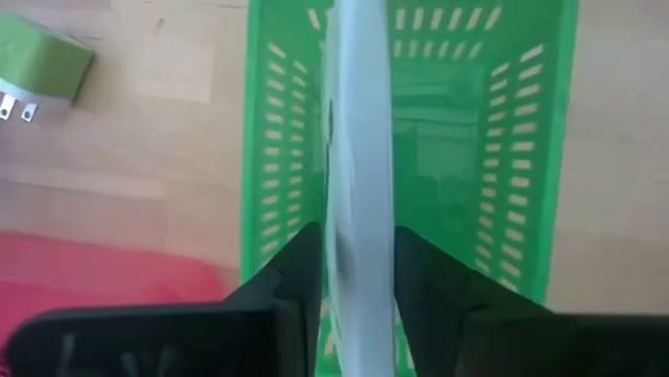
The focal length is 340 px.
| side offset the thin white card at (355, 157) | 0.005 m to the left |
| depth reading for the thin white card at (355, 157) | 0.093 m |
